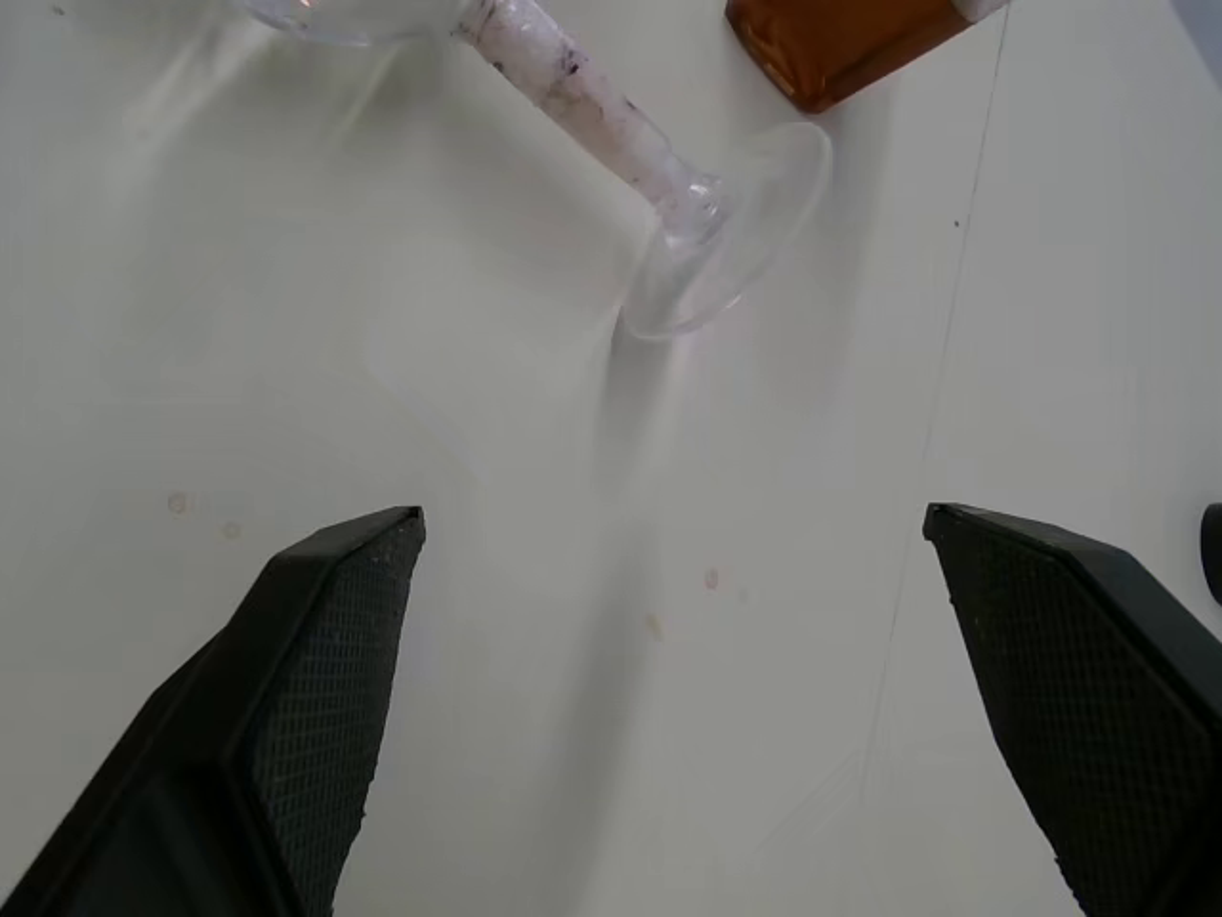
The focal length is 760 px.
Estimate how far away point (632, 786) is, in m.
0.209
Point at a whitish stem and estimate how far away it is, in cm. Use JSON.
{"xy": [520, 39], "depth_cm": 17.6}
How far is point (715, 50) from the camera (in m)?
0.262
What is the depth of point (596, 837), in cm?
19.9
